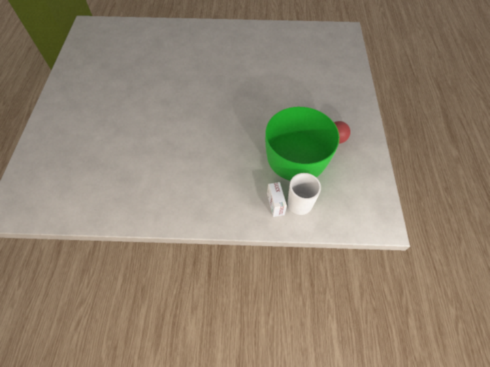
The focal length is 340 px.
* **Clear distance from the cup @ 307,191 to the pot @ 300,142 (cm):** 1.7
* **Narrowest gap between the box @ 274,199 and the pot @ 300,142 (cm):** 3.5
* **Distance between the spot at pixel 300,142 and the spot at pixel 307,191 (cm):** 16.3
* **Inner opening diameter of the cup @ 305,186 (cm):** 6.2
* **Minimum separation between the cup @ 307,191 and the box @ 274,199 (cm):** 1.2
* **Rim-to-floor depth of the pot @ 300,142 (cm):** 9.0
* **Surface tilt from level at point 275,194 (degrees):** 1
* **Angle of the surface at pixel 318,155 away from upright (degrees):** 90
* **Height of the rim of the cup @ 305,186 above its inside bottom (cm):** 8.2
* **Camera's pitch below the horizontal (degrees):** 60
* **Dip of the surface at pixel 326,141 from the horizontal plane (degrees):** 82
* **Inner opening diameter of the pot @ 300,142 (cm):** 17.4
